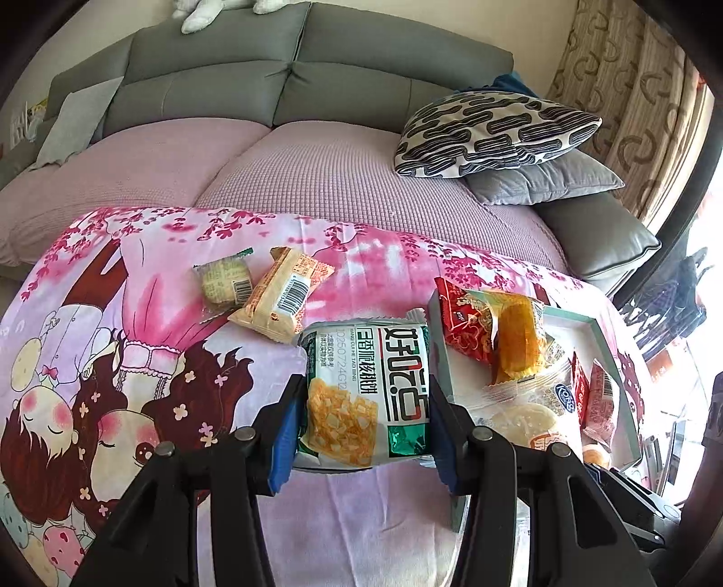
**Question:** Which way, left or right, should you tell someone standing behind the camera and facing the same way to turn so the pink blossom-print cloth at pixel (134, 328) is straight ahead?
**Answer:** left

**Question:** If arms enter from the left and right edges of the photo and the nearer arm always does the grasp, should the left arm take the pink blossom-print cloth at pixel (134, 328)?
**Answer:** yes

